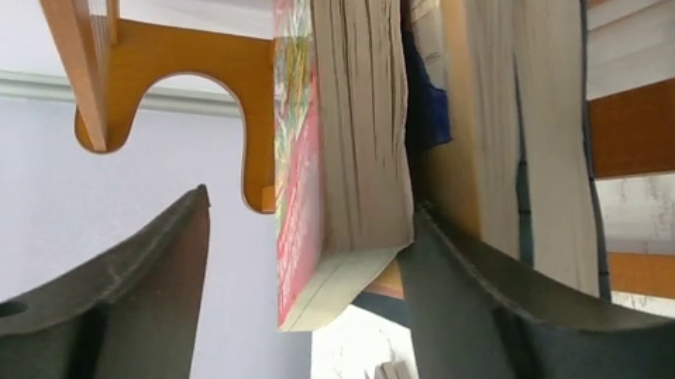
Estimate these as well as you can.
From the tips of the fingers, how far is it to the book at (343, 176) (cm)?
The fingertips are 3.1 centimeters from the book at (343, 176).

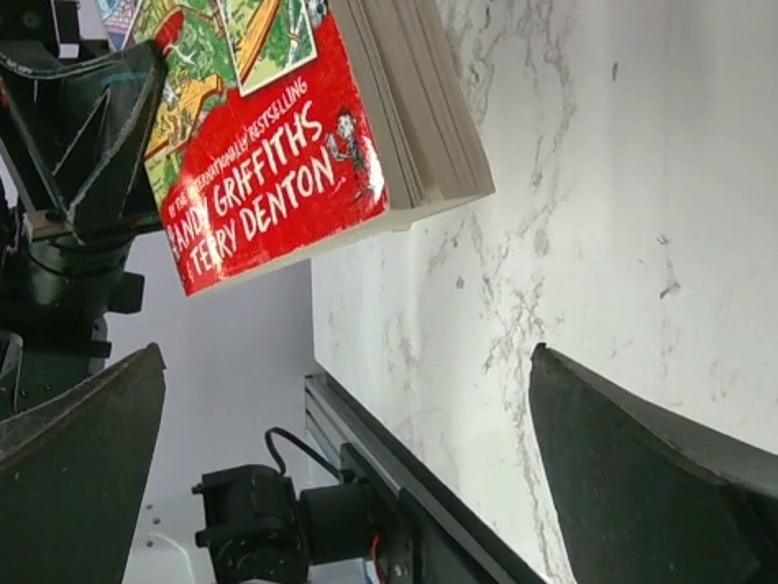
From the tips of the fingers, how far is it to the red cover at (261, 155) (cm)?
The fingertips are 6.9 centimeters from the red cover at (261, 155).

